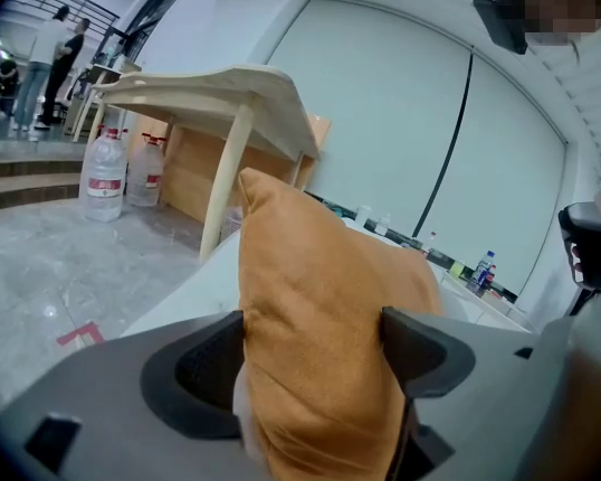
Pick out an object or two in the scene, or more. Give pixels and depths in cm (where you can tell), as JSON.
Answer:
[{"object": "pillow", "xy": [318, 332]}, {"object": "pale wooden table", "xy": [218, 92], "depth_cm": 33.8}]

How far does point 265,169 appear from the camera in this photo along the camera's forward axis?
1026 mm

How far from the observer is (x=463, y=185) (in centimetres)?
94.4

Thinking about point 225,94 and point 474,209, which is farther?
point 474,209

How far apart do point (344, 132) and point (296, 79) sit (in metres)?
0.635

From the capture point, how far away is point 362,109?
3.289ft

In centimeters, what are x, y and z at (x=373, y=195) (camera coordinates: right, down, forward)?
(54.1, -33.4, 114.9)

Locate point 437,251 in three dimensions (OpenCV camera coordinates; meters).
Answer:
(1.108, 0.105, 1.123)

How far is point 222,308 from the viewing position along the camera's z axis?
172 mm

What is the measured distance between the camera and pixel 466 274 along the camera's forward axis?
1.085 m

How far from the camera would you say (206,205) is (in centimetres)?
118.5

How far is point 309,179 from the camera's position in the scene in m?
1.230

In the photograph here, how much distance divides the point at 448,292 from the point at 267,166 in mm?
1147

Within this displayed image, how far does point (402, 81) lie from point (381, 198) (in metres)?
1.008

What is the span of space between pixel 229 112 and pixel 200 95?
0.440ft

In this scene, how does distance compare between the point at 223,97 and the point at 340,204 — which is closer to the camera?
the point at 223,97

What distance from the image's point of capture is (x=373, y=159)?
108.4 centimetres
